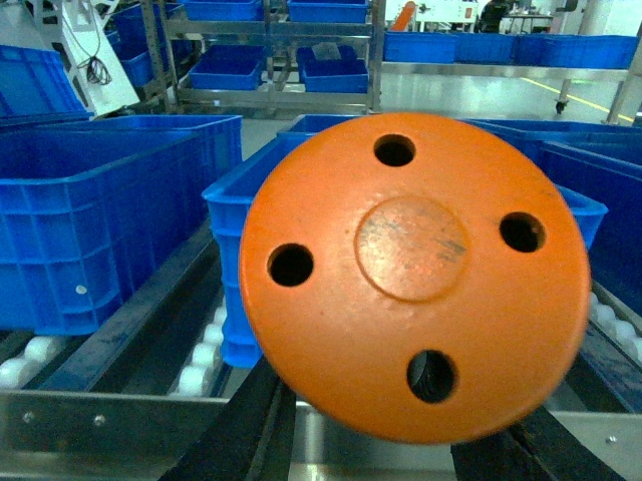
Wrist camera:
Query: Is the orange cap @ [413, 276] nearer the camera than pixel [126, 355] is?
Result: yes
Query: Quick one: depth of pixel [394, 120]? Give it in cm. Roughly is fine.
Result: Roughly 8 cm from the viewpoint.
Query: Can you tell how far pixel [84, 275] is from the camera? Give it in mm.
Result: It's 389 mm away.
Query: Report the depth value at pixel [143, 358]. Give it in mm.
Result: 397 mm.
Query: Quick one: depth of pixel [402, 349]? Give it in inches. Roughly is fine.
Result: Roughly 3 in.
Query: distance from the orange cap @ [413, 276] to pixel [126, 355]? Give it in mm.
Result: approx 367 mm
